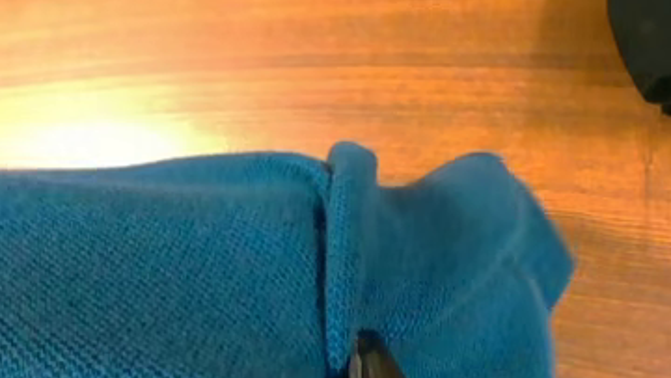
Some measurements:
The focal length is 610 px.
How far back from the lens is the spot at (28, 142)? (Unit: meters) Looks like 0.581 meters.
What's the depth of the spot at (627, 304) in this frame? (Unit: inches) The camera is 16.2 inches from the spot at (627, 304).
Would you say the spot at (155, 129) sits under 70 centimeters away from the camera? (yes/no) Yes
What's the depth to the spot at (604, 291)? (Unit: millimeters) Estimated at 416 millimeters.
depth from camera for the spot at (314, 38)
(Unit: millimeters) Approximately 534 millimeters.
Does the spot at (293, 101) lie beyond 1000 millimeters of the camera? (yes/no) No
